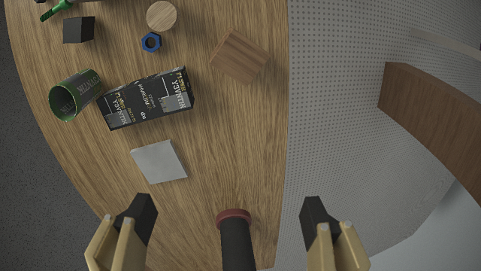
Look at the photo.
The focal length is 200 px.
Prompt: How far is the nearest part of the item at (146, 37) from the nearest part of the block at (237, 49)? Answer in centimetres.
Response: 7.1

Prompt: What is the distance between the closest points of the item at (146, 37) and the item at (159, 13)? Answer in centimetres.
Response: 0.8

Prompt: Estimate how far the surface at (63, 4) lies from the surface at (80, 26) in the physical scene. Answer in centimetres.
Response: 6.2

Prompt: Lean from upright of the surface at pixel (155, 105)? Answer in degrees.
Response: 90

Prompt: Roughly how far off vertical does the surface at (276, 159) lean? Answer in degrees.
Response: 90

